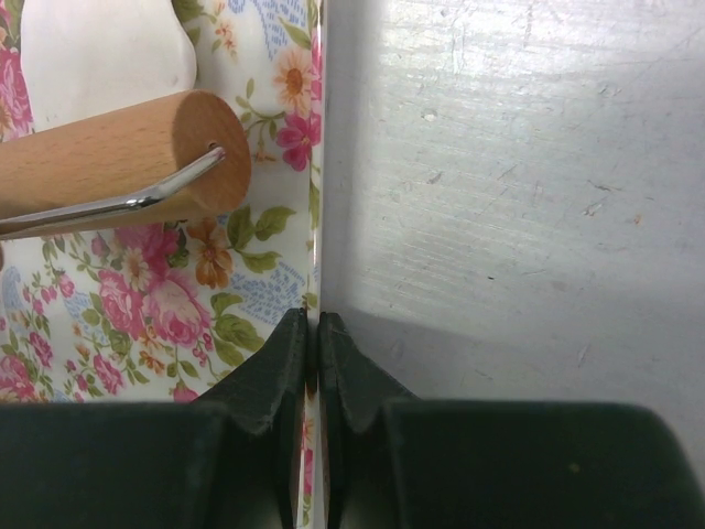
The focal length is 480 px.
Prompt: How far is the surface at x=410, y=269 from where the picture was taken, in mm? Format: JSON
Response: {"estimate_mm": 135}

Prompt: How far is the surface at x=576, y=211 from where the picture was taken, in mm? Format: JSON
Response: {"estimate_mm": 113}

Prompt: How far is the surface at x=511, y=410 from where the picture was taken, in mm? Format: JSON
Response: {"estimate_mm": 34}

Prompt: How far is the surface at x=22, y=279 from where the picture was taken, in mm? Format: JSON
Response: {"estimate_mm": 219}

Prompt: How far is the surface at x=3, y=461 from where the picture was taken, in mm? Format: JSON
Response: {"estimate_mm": 29}

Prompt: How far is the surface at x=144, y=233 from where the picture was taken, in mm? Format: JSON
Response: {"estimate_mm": 172}

